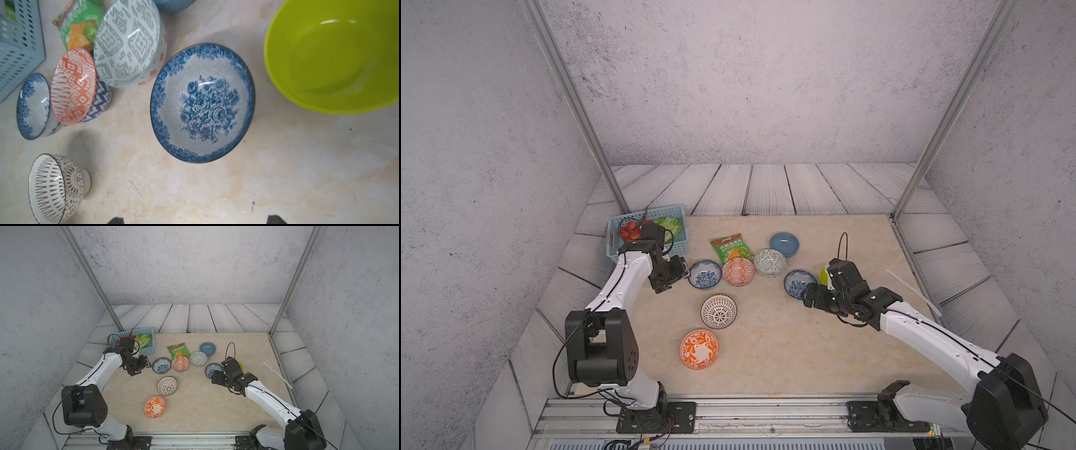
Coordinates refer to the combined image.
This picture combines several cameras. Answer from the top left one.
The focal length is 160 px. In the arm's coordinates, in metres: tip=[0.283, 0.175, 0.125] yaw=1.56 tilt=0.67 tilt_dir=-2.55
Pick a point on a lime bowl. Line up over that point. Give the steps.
Lime bowl: pixel (343, 52)
Where the gripper would land: (230, 177)
Offset right in the image ≈ 0.111 m
Offset up in the image ≈ 0.123 m
Image right, in the arm's axes = (cos(yaw), sin(yaw)) = (cos(1.56), sin(1.56)) = (0.011, 1.000)
Image up, in the arm's axes = (-sin(yaw), cos(yaw)) = (-1.000, 0.011)
Move = offset right × image right + offset up × image up = 0.111 × (0.011, 1.000) + 0.123 × (-1.000, 0.011) = (-0.122, 0.112) m
Target = tip + move = (0.283, 0.175) + (-0.122, 0.112) = (0.161, 0.287) m
Distance to move = √((-0.122)² + 0.112²) = 0.166 m
Already lined up (within 0.02 m)? 0.166 ≥ 0.02, so no
